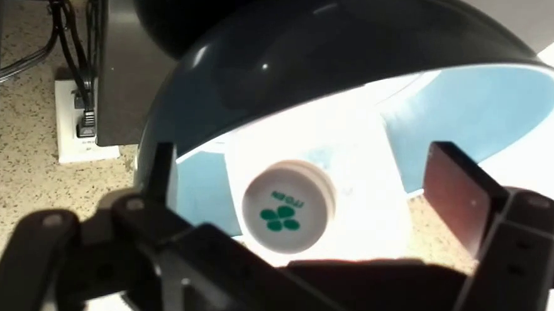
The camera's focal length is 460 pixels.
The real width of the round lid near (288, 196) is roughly 3 cm.
